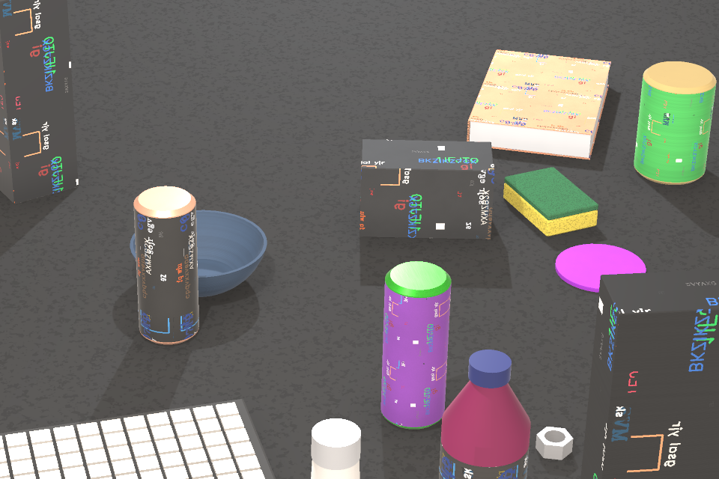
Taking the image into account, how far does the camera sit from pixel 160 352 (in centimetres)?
162.3

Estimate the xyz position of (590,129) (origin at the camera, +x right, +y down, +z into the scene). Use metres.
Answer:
(0.243, -0.116, 1.958)

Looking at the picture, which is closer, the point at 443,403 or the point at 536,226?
the point at 443,403

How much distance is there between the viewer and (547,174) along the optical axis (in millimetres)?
1879

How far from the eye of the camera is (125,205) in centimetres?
185.5

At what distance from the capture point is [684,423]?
134.1 cm

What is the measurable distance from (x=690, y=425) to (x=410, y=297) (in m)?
0.249

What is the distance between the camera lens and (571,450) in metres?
1.504

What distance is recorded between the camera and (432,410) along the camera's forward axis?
1521 mm

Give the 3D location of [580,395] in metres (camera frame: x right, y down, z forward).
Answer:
(0.188, 0.133, 1.578)

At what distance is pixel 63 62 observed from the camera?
71.40 inches

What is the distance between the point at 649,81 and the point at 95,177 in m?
0.573

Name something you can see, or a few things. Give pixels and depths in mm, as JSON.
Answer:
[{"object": "box", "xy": [426, 189], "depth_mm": 1781}, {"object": "sponge", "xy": [550, 201], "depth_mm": 1828}]

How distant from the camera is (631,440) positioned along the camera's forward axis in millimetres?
1342

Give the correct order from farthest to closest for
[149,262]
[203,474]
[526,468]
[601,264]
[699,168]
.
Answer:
[699,168]
[601,264]
[149,262]
[203,474]
[526,468]

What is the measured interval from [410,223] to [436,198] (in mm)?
36

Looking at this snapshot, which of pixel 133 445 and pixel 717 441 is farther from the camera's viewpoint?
pixel 133 445

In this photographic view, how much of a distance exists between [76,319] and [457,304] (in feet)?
1.137
